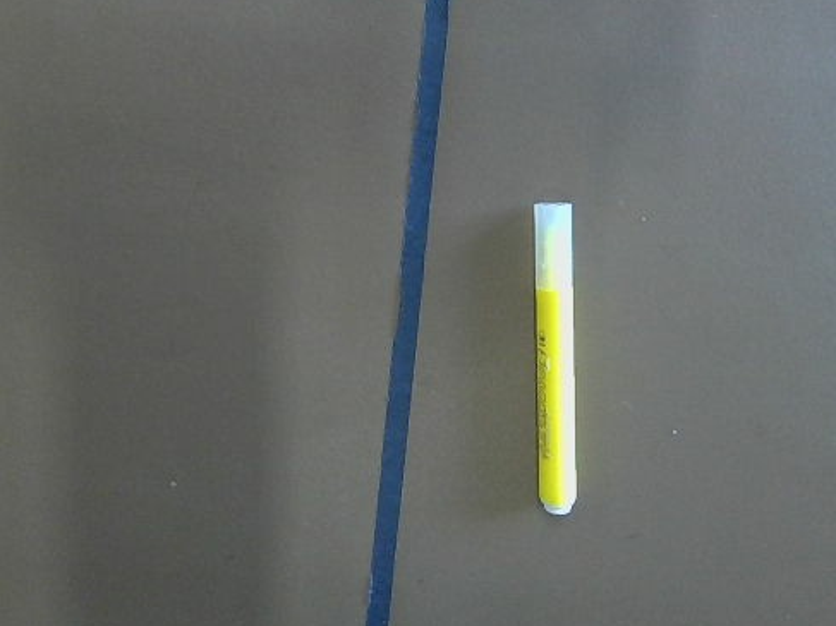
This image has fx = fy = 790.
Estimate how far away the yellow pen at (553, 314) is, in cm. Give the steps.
Real size ≈ 13.5 cm
Edge pixels: (552, 203), (557, 515)
Size in pixels = √((557 - 552)² + (515 - 203)²) = 312 px
Depth = focal length · real size / size in pixels = 790 · 13.5 / 312 = 34.2 cm
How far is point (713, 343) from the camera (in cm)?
34.6
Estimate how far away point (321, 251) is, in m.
0.336
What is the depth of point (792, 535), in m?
0.355
